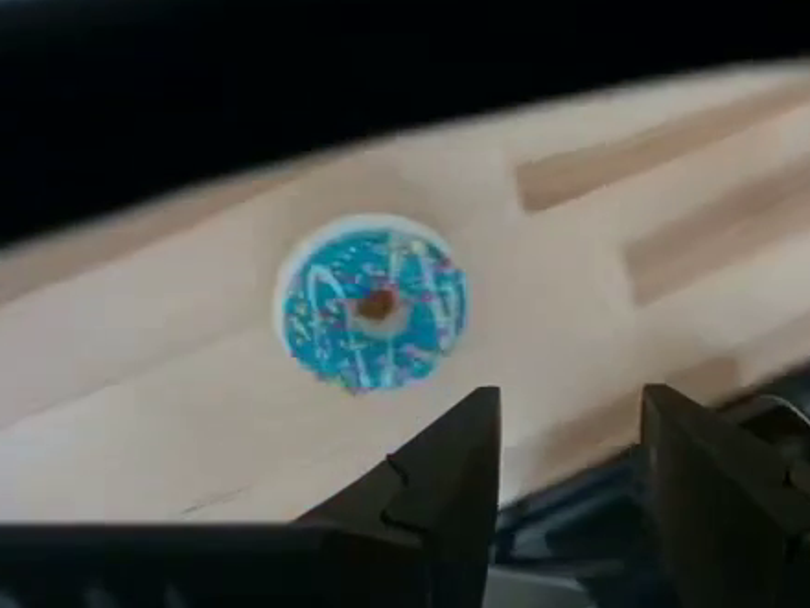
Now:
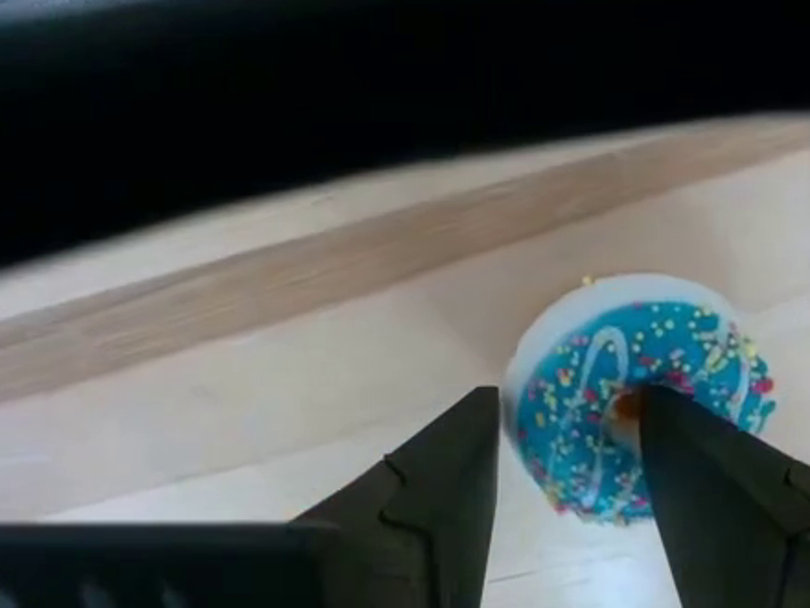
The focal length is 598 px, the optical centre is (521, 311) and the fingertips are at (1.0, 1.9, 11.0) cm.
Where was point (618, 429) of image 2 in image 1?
[367, 326]
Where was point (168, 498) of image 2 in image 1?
[43, 424]
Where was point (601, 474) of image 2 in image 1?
[363, 363]
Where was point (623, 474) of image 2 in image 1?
[381, 356]
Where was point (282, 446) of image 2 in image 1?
[126, 370]
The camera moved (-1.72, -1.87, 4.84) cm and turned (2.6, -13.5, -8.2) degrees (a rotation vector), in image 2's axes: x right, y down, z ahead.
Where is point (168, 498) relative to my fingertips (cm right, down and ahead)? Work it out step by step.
In image 1: (43, 424)
Lens distortion: small
With the camera's turn undone = (43, 424) rotated by (-2.6, 13.5, 8.2) degrees = (227, 383)
Shift in y = 383 - 498 = -115 px
Pixels from centre = 383 - 311 = 72 px
Depth = (focal length * move down - pixels from centre * move ahead) / shift = (598 * (-1.87) - 72 * 4.84) / (-115) = (-1118.26 - 348.48) / (-115) = -1466.74 / (-115) = 12.8 cm
Right of the camera ≈ -7.7 cm
Down from the camera ≈ 4.1 cm
From the fingertips = (right, down, depth) - fingertips = (-7.7, 4.1, 12.8) - (1.0, 1.9, 11.0) = (-8.7, 2.2, 1.8) cm
Would closing now pinch that exact spot? no
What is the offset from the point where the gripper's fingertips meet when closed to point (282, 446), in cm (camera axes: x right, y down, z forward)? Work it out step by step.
In image 1: (126, 370)
Lens distortion: small
With the camera's turn undone = (126, 370) rotated by (-2.6, 13.5, 8.2) degrees = (297, 348)
Shift in y = 348 - 446 = -98 px
Pixels from centre = 348 - 311 = 37 px
Depth = (focal length * move down - pixels from centre * move ahead) / shift = (598 * (-1.87) - 37 * 4.84) / (-98) = (-1118.26 - 179.08) / (-98) = -1297.34 / (-98) = 13.2 cm
Right of the camera = (x - centre x) * depth / focal length = (282 - 521) * 13.2 / 598 = -5.3 cm
Down from the camera = (y - centre y) * depth / focal length = (446 - 311) * 13.2 / 598 = 3.0 cm
From the fingertips = (right, down, depth) - fingertips = (-5.3, 3.0, 13.2) - (1.0, 1.9, 11.0) = (-6.3, 1.1, 2.2) cm
Would closing now pinch that exact spot? no
